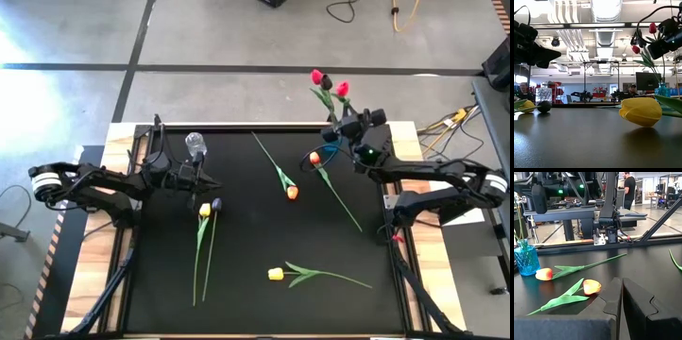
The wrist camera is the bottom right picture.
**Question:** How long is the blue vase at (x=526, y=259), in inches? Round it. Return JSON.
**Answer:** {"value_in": 4}

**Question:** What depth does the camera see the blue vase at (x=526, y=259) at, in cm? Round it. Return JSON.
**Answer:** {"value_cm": 46}

